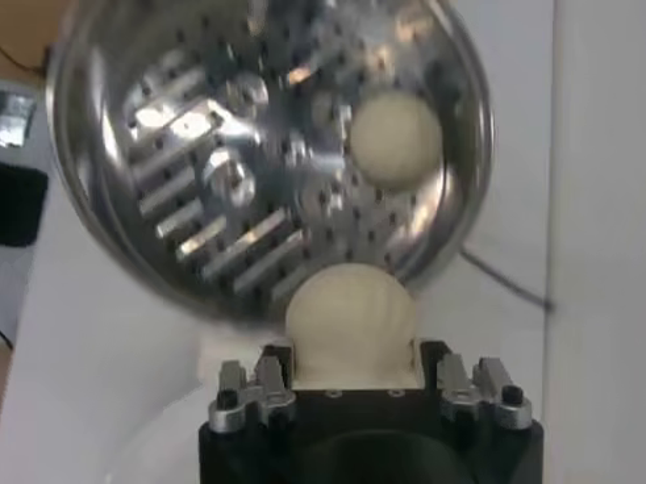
(1) Pixel (504, 79) — depth (m)? Reply in plain English.
Solution: About 0.569 m from the camera.
(2) Pixel (291, 196) — depth (m)? Reply in plain English.
Solution: About 0.355 m from the camera.
(3) The held bun at pixel (351, 318) — depth (m)? Reply in plain English.
Solution: About 0.213 m from the camera.
(4) Pixel (450, 33) — depth (m)? Reply in plain English.
Solution: About 0.331 m from the camera.
(5) Pixel (58, 247) — depth (m)? Reply in plain English.
Solution: About 0.467 m from the camera.
(6) Pixel (159, 175) — depth (m)? Reply in plain English.
Solution: About 0.342 m from the camera.
